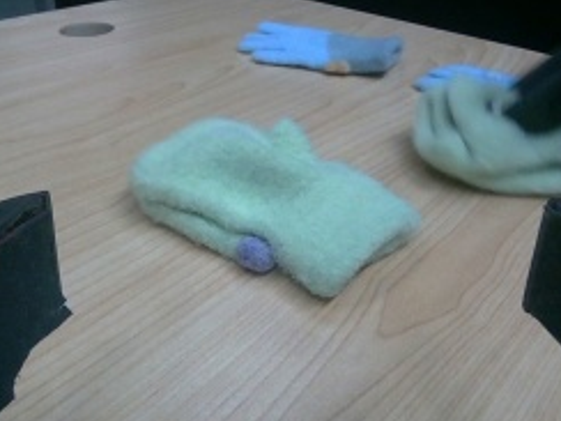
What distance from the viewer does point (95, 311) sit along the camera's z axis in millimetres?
171

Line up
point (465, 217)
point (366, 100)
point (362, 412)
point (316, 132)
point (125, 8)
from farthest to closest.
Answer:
point (125, 8), point (366, 100), point (316, 132), point (465, 217), point (362, 412)

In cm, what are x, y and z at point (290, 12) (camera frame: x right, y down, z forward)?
(1.0, -21.1, 52.8)

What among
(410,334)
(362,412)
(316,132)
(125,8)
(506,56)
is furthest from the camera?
(125,8)

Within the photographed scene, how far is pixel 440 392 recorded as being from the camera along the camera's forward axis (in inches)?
6.09

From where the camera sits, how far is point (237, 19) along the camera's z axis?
497 mm

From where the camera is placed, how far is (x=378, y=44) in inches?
15.16

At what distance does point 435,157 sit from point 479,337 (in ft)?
0.335

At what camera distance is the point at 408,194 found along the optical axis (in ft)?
0.804

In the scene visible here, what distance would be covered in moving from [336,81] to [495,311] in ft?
0.735

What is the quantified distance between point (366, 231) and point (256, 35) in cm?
28.7

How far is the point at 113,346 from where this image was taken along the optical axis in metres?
0.159

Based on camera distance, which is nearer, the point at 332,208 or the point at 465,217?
the point at 332,208

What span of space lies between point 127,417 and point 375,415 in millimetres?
71

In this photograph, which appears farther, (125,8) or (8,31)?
(125,8)

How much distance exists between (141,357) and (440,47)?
39.2 cm

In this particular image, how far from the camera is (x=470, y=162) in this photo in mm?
243

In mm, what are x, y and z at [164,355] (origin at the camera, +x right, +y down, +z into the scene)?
(-37, 46, 158)

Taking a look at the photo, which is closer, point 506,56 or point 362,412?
point 362,412

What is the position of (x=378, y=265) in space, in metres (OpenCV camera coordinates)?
(0.038, 0.022, 0.201)

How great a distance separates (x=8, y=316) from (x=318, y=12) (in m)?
0.520

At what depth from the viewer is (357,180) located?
8.41 inches

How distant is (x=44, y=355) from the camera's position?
15.4 cm
